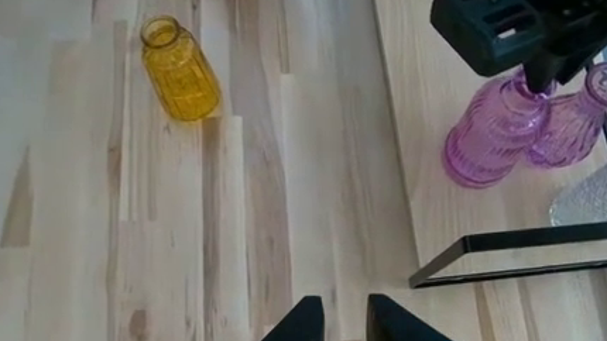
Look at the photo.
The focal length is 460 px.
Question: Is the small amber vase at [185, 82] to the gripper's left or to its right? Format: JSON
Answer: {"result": "left"}

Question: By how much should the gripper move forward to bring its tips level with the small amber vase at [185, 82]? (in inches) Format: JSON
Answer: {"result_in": 15}

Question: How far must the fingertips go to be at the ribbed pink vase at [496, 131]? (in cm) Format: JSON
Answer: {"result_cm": 30}

